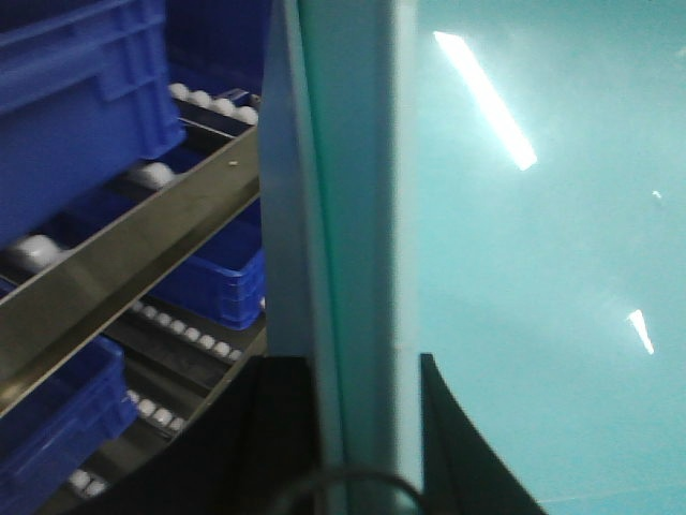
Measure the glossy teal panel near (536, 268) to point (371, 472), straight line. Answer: approx 140 mm
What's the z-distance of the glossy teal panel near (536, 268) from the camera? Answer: Around 203 mm.
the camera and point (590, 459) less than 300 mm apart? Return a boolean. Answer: true
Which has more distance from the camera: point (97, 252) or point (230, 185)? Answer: I think point (230, 185).
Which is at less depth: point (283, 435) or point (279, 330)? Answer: Point (283, 435), it seems.
